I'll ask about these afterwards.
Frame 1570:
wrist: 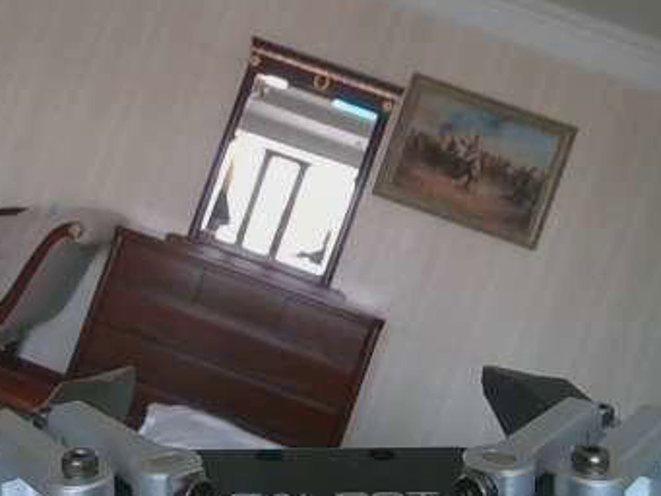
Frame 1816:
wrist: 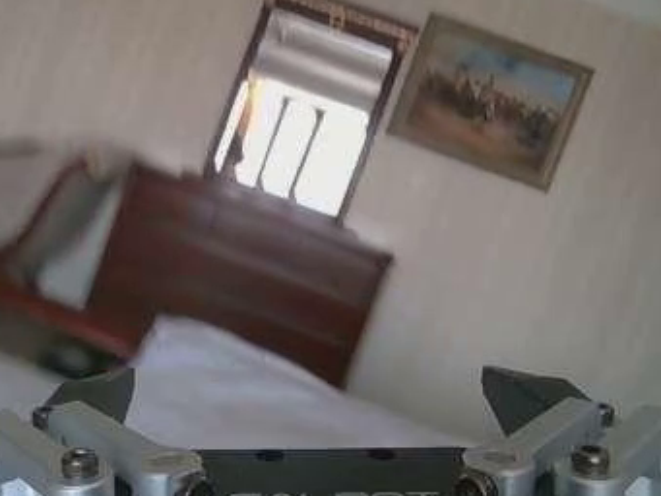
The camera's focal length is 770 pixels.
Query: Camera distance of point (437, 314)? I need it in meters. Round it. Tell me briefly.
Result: Its depth is about 3.6 meters.
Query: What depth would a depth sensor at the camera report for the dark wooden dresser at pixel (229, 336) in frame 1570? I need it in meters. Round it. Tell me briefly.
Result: About 3.1 meters from the camera.
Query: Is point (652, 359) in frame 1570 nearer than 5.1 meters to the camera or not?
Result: yes
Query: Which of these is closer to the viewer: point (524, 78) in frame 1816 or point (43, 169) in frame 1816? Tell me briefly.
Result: Should be point (43, 169) in frame 1816.
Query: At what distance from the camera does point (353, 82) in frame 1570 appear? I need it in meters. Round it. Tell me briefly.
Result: Approximately 3.5 meters.
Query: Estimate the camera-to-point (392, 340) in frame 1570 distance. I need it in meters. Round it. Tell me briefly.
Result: 3.6 meters or so.
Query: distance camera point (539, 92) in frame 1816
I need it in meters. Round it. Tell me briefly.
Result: Around 3.6 meters.
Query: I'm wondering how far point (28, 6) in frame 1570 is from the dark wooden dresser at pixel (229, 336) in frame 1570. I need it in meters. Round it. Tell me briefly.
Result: Roughly 1.8 meters.
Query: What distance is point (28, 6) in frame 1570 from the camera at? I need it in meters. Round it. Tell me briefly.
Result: About 3.4 meters from the camera.
